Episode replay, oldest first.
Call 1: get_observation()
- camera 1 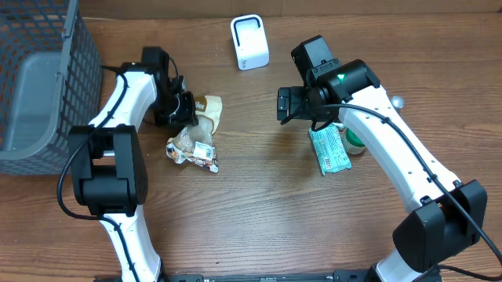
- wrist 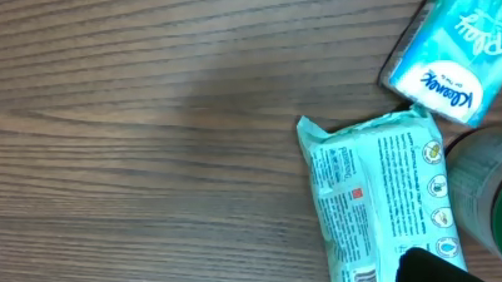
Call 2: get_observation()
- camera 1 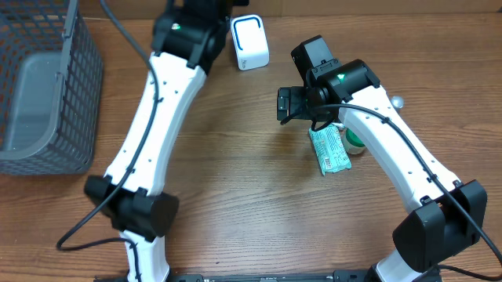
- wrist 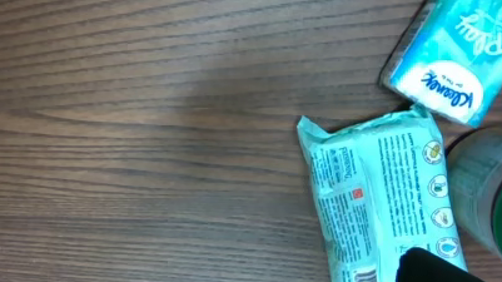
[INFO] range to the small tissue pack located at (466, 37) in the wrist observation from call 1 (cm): 21.8
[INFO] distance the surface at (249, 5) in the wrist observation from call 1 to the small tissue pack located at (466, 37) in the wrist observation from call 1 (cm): 11.7
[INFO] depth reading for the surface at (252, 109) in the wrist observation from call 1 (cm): 25.3
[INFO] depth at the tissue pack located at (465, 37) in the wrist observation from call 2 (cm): 21.8
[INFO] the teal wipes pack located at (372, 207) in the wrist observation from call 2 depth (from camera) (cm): 23.7
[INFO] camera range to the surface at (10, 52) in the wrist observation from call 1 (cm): 24.6
